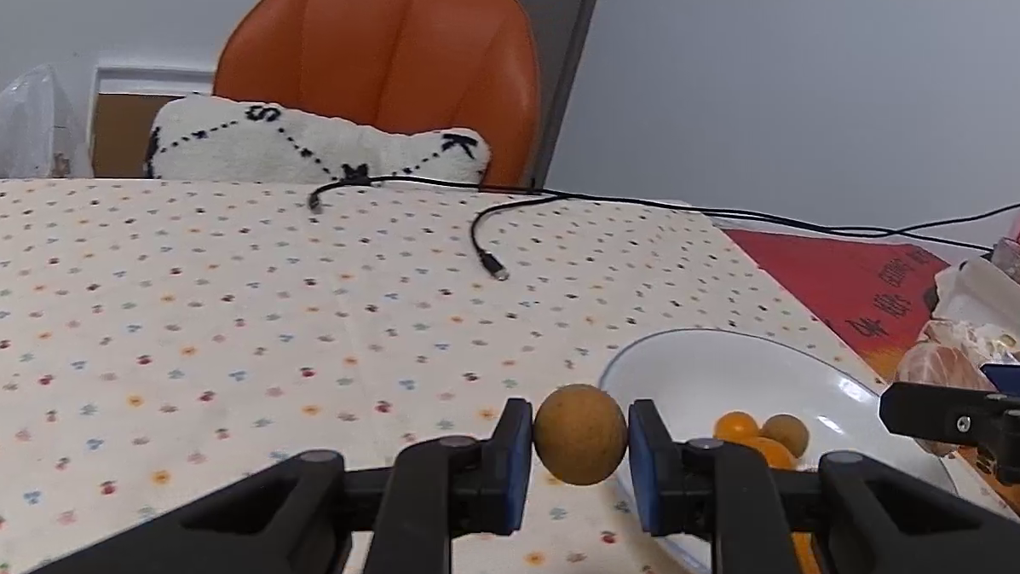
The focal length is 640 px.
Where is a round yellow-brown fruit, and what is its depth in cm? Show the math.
Pixel: (578, 427)
Edge pixels: (580, 385), (580, 484)
Apparent size = 484 - 385 = 99 px
Physical size ≈ 2.4 cm
Depth = focal length · physical size / apparent size = 640 · 2.4 / 99 = 15.5 cm
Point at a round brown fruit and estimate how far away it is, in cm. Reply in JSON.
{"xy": [781, 427], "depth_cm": 30.8}
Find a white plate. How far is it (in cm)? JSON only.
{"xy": [696, 373], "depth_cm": 34.9}
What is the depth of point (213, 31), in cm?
130.7
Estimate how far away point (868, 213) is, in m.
0.995
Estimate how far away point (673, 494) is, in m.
0.101
